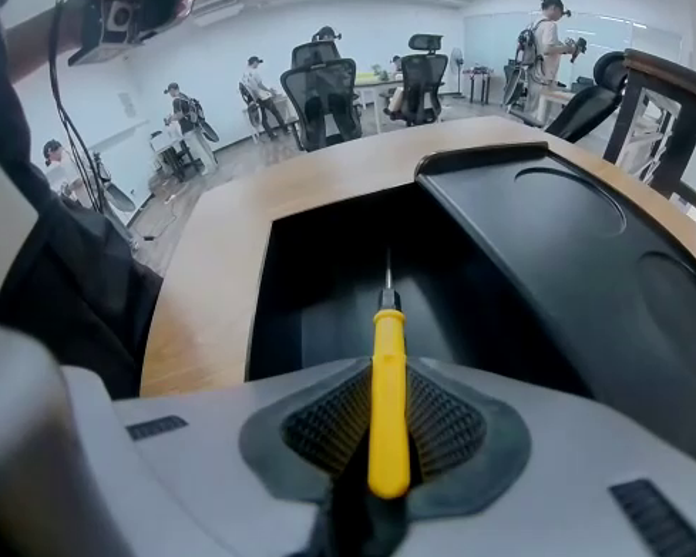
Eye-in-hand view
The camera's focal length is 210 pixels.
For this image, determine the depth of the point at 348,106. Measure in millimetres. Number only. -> 1329
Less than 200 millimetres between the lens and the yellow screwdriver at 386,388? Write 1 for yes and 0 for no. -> 1
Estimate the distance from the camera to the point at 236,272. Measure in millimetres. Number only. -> 227
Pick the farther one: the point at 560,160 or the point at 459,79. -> point at 459,79
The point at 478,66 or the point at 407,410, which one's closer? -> point at 407,410
